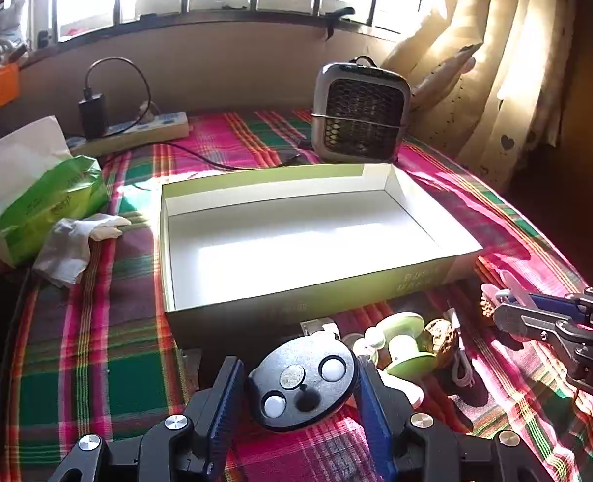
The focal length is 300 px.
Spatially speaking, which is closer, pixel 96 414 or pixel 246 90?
pixel 96 414

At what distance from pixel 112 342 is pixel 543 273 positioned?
427 mm

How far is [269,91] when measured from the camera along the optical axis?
1.999ft

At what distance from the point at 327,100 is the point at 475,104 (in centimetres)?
59.8

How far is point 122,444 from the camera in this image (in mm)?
60

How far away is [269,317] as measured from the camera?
0.565 ft

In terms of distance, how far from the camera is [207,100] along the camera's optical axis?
1.871 feet

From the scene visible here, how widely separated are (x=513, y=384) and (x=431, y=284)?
0.104 meters

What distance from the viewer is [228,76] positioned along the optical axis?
0.557 m

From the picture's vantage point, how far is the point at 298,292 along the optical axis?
0.166 meters

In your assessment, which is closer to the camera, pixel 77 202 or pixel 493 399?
pixel 493 399

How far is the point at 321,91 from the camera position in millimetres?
338

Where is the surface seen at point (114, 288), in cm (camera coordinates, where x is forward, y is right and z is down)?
(19.6, -13.6, 3.1)

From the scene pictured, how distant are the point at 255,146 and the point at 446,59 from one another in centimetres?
47.9

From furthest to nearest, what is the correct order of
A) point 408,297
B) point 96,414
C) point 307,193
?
point 307,193 → point 408,297 → point 96,414

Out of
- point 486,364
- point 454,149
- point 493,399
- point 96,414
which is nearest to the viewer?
point 96,414

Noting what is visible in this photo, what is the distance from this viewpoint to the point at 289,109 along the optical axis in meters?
0.602

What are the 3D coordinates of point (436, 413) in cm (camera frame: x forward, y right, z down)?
(14.5, 8.5, 10.0)

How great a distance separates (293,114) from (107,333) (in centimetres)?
52.2

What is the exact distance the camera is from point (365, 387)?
0.090m

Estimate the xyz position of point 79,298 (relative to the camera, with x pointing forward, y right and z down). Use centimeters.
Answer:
(18.4, -16.5, 3.7)

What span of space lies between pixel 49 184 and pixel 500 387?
43.0 cm

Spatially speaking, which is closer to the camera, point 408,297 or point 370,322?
point 370,322
